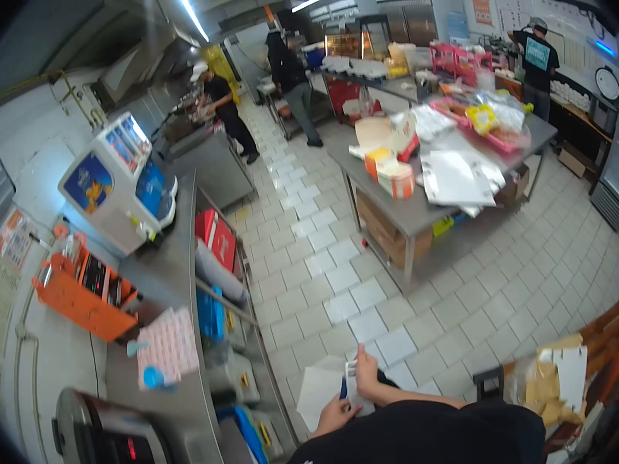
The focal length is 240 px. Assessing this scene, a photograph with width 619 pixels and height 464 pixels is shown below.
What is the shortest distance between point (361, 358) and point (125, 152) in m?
1.280

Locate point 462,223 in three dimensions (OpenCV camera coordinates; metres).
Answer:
(1.020, -0.057, 1.354)

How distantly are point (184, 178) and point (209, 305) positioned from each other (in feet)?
3.132

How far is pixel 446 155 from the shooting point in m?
0.884

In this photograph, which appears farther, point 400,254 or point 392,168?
point 400,254

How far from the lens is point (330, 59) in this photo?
83.30 inches

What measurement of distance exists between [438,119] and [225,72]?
6.579 meters

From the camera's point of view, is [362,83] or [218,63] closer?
[362,83]

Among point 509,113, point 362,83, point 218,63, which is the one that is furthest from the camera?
point 218,63

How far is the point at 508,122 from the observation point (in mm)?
768

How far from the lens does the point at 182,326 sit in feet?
2.379

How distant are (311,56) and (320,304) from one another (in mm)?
2776

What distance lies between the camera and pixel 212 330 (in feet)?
3.697

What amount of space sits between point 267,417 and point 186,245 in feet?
3.387

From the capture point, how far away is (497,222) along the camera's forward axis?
4.324 ft

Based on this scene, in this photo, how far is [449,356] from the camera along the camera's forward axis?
1.010 metres

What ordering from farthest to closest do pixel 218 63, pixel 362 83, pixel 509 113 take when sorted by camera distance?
pixel 218 63, pixel 362 83, pixel 509 113

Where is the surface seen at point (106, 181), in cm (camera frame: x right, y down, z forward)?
(-94.7, -23.3, 78.6)

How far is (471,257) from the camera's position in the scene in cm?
130.2

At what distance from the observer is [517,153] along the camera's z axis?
2.510ft

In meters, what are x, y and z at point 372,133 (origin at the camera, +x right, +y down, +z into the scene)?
(0.291, -0.457, 1.013)

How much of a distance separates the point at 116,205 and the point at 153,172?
50.5cm
